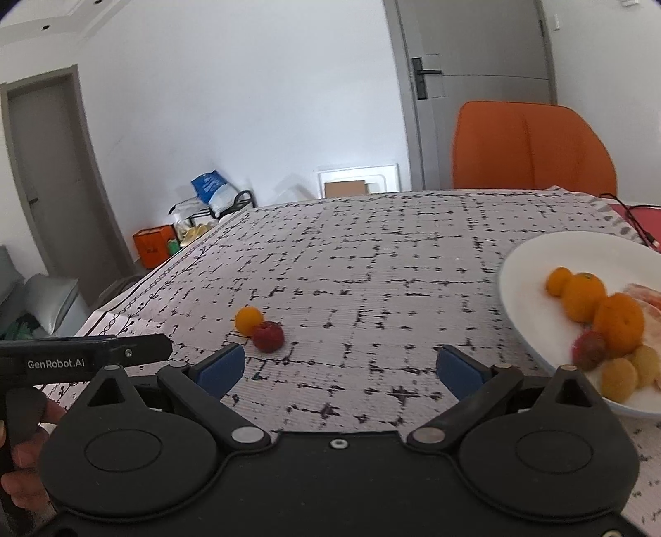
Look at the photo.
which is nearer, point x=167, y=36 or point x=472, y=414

point x=472, y=414

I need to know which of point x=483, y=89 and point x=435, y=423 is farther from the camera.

point x=483, y=89

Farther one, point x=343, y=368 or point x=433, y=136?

point x=433, y=136

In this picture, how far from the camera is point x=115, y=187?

7.0 feet

